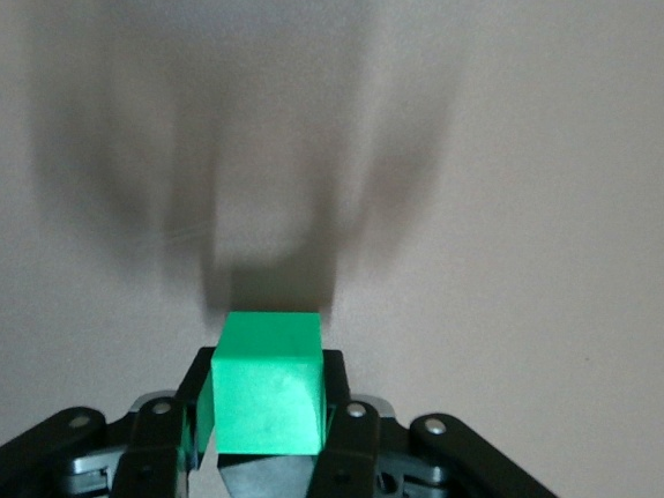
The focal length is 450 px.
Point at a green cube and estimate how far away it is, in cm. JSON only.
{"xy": [267, 359], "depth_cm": 13.1}
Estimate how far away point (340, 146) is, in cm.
15.6
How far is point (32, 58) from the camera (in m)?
0.145
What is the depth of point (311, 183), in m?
0.161
